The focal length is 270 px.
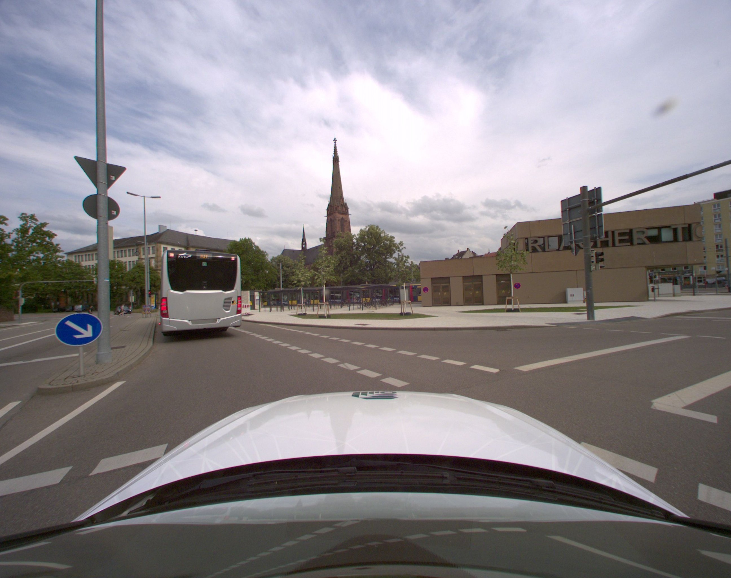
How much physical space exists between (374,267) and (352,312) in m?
51.9

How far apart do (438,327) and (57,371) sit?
10897 millimetres

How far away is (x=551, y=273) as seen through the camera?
2436 cm

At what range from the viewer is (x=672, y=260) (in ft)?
71.9

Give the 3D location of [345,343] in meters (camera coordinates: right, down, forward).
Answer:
(-0.74, 1.67, 8.20)

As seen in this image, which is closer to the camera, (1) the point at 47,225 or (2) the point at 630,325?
(2) the point at 630,325

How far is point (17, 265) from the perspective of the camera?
39.2 metres

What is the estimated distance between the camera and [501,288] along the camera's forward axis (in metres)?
25.8

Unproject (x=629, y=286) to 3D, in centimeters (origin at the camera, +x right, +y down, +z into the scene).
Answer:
(2145, -11, 2270)

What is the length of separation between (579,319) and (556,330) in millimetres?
4146

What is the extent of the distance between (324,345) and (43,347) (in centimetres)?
1119

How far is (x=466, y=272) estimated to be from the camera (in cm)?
2641

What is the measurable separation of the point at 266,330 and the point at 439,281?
62.6ft

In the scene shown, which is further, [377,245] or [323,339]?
[377,245]

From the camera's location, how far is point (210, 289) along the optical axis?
9815 millimetres

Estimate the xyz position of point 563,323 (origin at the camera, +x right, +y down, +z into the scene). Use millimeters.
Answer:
(8207, 1509, 11634)

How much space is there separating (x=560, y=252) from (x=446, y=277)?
32.9 feet

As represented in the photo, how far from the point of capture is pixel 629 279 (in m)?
22.7

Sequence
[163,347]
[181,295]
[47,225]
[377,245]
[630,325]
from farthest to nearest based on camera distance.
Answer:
1. [377,245]
2. [47,225]
3. [630,325]
4. [181,295]
5. [163,347]

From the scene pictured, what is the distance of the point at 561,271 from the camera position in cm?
2416

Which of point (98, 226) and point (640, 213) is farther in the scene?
point (640, 213)

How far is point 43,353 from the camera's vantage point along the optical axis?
28.5 feet

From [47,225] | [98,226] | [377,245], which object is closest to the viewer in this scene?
[98,226]
